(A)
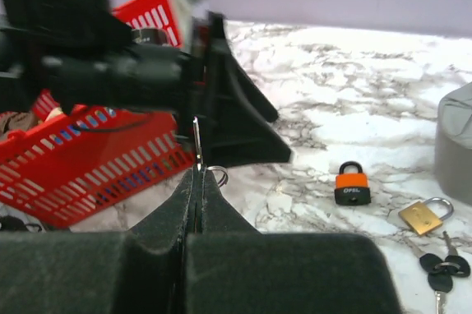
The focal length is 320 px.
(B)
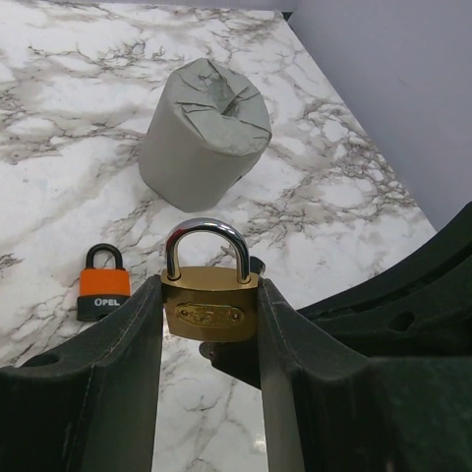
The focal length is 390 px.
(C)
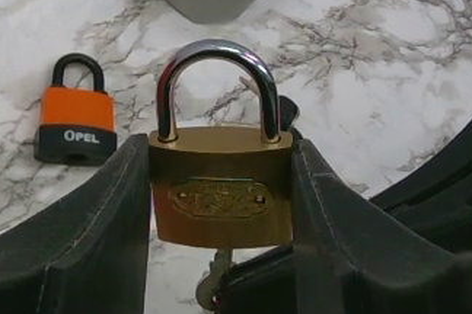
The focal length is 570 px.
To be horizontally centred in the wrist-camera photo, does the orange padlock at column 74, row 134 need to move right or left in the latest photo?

Right

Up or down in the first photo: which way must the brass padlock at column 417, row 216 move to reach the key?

Down

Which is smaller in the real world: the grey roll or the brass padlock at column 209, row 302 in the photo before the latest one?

The brass padlock

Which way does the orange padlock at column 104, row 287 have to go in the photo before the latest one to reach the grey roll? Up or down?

Up

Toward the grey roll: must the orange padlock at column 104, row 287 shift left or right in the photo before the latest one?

Right

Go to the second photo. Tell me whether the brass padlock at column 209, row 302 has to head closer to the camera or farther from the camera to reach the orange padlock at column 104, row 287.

Farther

